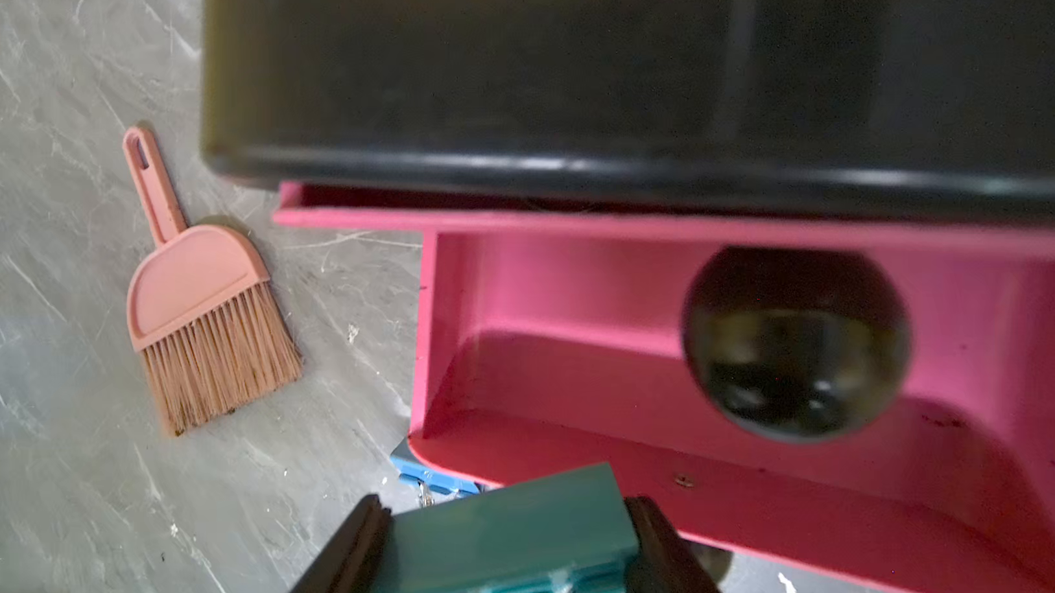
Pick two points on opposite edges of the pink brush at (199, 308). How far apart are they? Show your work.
Actual span ~ 19.7 cm
Endpoints: (131, 127), (237, 407)
Span in the image = sqrt((237 - 131)**2 + (407 - 127)**2) = 299 px
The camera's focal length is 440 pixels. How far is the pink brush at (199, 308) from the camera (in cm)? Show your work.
Depth = focal length * actual span / span in the image = 440 * 19.7 / 299 = 29.0 cm
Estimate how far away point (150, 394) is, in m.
0.32
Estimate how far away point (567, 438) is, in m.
0.15
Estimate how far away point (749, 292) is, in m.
0.07
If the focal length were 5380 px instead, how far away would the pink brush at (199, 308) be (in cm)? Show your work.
Depth = focal length * actual span / span in the image = 5380 * 19.7 / 299 = 354.5 cm
